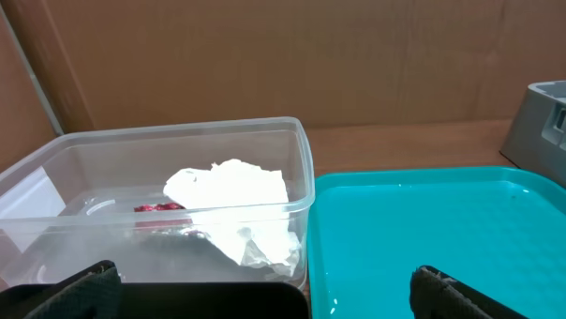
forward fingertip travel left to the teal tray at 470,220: 21 centimeters.
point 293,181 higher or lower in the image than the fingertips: Higher.
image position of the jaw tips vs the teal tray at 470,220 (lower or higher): Lower.
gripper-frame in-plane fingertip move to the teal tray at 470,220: Right 23 centimeters, down 13 centimeters.
